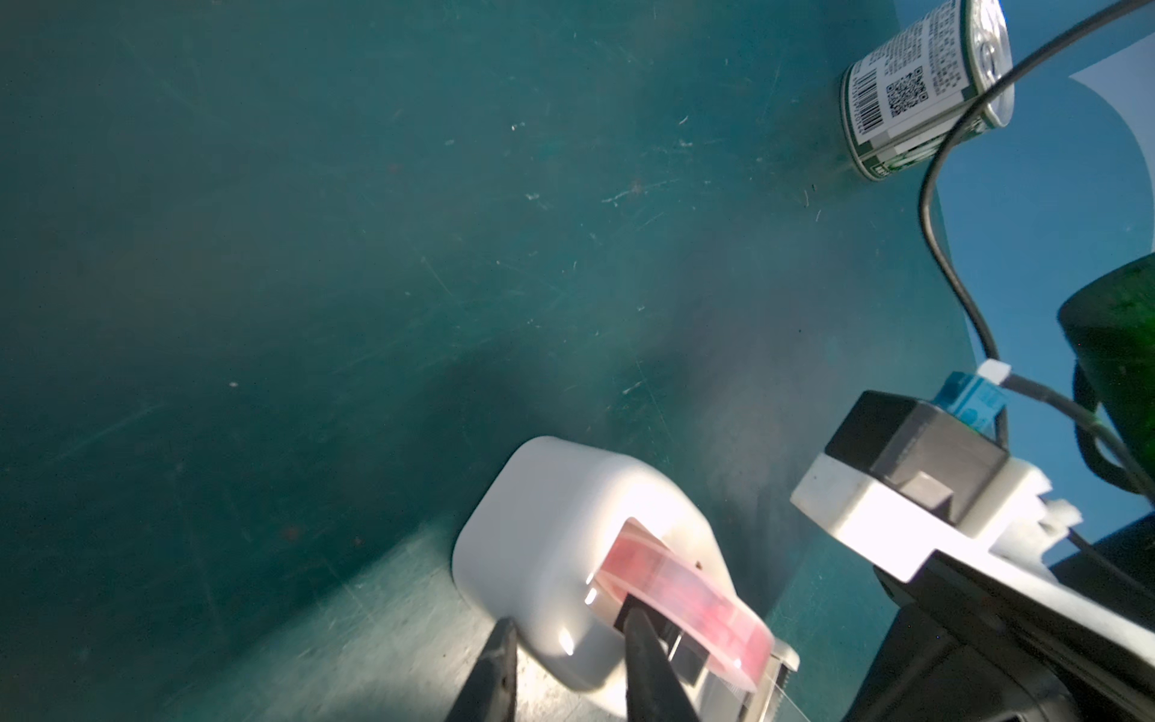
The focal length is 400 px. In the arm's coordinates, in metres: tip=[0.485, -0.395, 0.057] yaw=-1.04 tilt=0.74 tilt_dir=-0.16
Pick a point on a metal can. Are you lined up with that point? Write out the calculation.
Metal can: pixel (925, 88)
Spot straight below the gripper: (574, 598)
Gap right in the picture ≈ 0.218 m
Gap up in the picture ≈ 0.201 m
Picture right, in the arm's axes = (cos(yaw), sin(yaw)) = (cos(-1.04), sin(-1.04)) = (0.506, -0.862)
Picture up, in the arm's axes = (-sin(yaw), cos(yaw)) = (0.862, 0.506)
Move = gap right × picture right + gap up × picture up = 0.218 × (0.506, -0.862) + 0.201 × (0.862, 0.506) = (0.284, -0.086) m
New position = tip + move = (0.485, -0.395) + (0.284, -0.086) = (0.769, -0.481) m
Length of the move = √(0.284² + (-0.086)²) = 0.297 m
Lined up (within 0.02 m)? 0.297 ≥ 0.02, so no
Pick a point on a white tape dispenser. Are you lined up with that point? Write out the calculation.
White tape dispenser: pixel (563, 512)
Spot straight below the gripper: (574, 598)
Gap right in the picture ≈ -0.001 m
Gap up in the picture ≈ 0.018 m
Picture right, in the arm's axes = (cos(yaw), sin(yaw)) = (cos(-1.04), sin(-1.04)) = (0.506, -0.862)
Picture up, in the arm's axes = (-sin(yaw), cos(yaw)) = (0.862, 0.506)
Move = gap right × picture right + gap up × picture up = -0.001 × (0.506, -0.862) + 0.018 × (0.862, 0.506) = (0.015, 0.010) m
New position = tip + move = (0.485, -0.395) + (0.015, 0.010) = (0.500, -0.385) m
Length of the move = √(0.015² + 0.010²) = 0.018 m
Lined up (within 0.02 m)? 0.018 < 0.02, so yes
